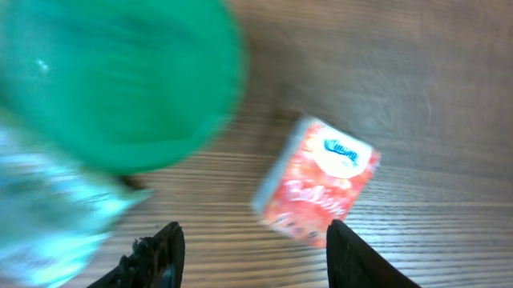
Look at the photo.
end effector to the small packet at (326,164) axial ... 0.051 metres
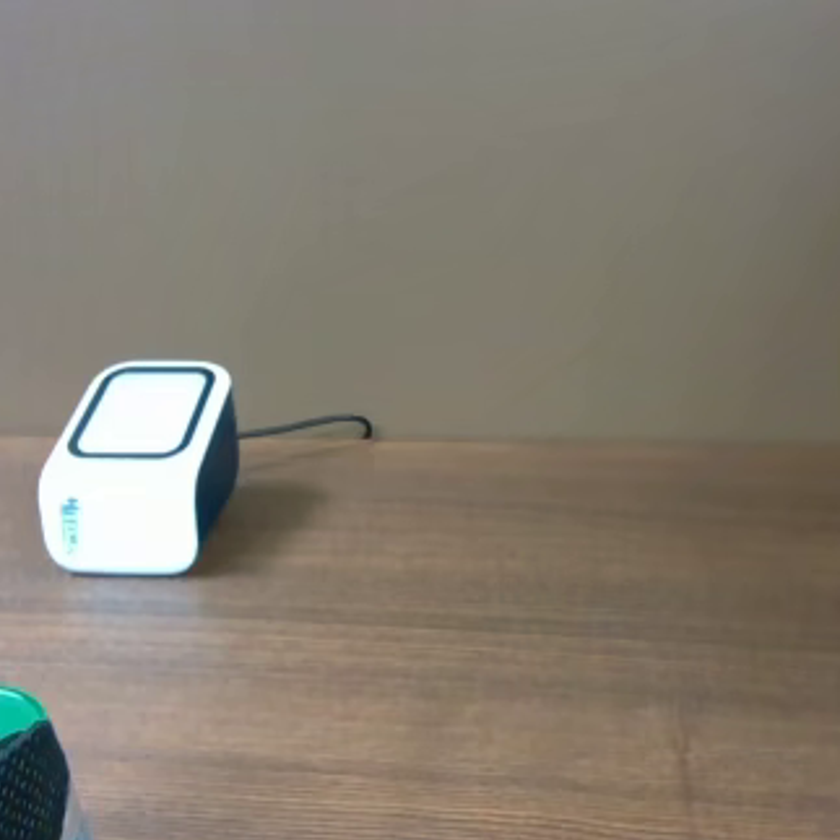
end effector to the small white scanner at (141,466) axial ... 0.351 metres
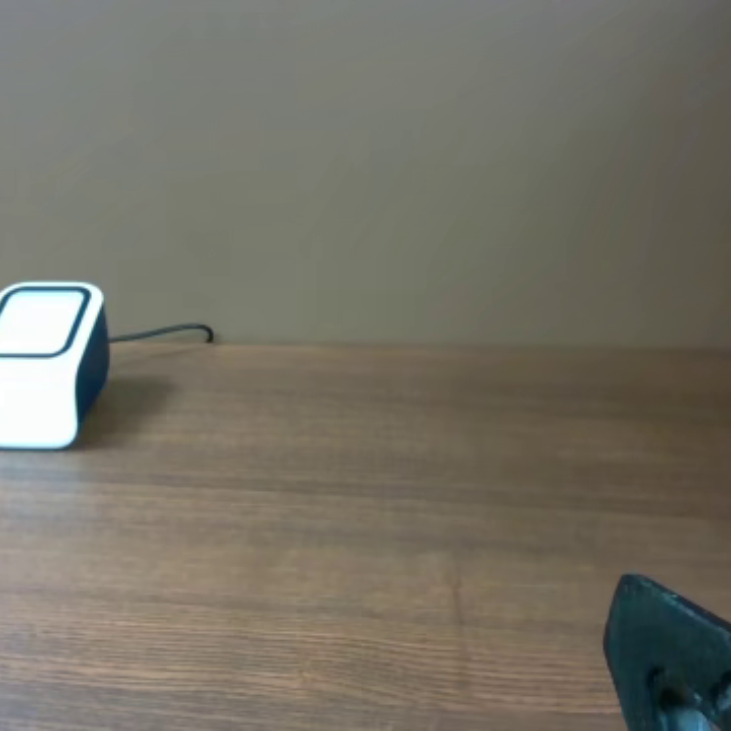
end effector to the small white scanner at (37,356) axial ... 0.359 metres
